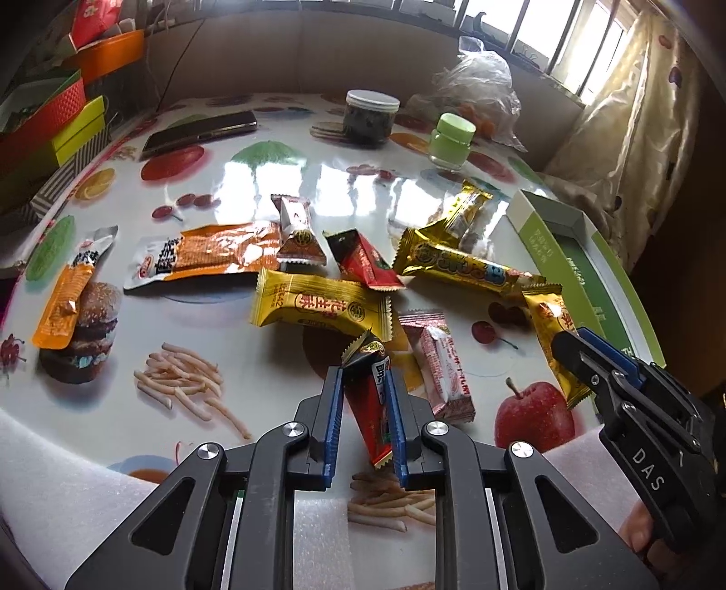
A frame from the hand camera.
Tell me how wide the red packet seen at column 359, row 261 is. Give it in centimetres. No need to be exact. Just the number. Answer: 3
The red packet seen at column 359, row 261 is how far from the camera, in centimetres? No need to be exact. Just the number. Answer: 17
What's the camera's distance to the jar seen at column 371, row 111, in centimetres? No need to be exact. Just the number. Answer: 29
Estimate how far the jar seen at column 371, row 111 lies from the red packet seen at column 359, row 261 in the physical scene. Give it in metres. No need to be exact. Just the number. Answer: 0.24
